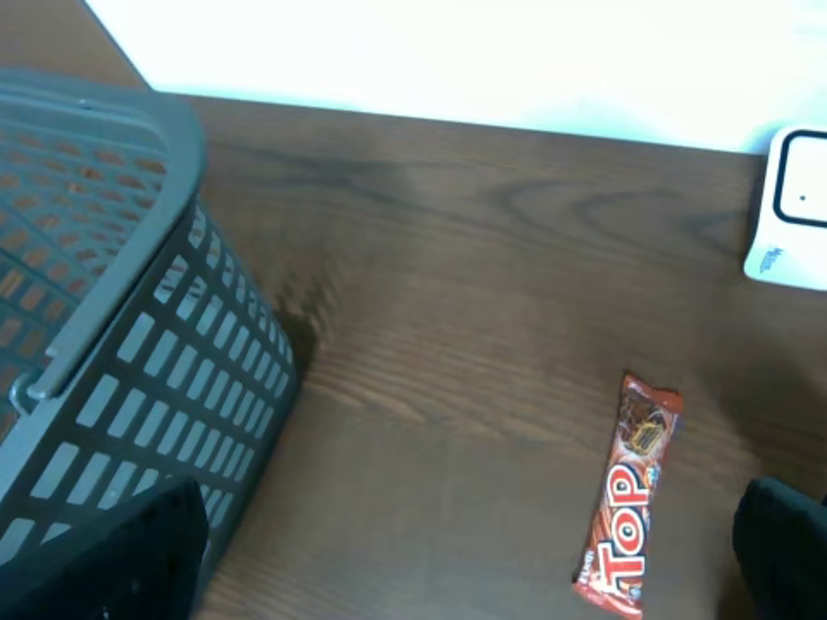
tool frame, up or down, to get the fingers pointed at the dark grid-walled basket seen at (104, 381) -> Down
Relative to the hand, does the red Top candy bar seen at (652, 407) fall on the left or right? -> Right
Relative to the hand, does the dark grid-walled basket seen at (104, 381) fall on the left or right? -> Left
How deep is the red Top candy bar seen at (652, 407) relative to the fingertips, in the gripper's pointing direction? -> ~31.0cm
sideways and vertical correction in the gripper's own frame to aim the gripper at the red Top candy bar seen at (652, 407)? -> Right: 15.4cm and down: 20.3cm
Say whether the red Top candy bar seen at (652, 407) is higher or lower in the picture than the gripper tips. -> Higher
